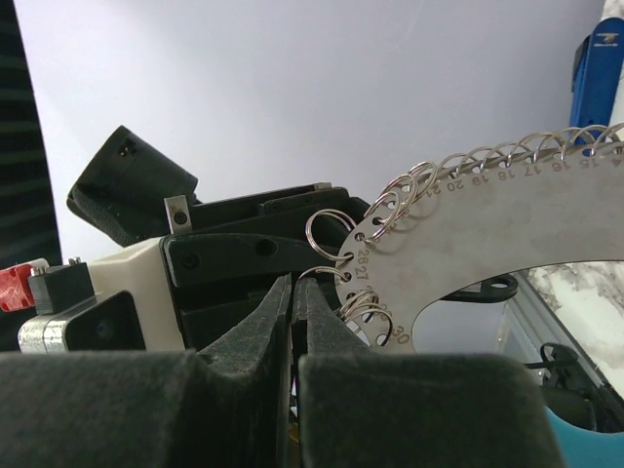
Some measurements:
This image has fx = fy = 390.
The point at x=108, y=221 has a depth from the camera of 23.6 centimetres.
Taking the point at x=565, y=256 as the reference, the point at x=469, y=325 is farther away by 57.5 centimetres.
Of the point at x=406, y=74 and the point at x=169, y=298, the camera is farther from the point at x=406, y=74.
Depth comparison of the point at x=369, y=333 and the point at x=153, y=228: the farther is the point at x=153, y=228.
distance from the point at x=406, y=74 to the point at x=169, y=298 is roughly 53.0 centimetres
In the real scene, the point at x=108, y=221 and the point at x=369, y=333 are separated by 17.5 centimetres, point to point.
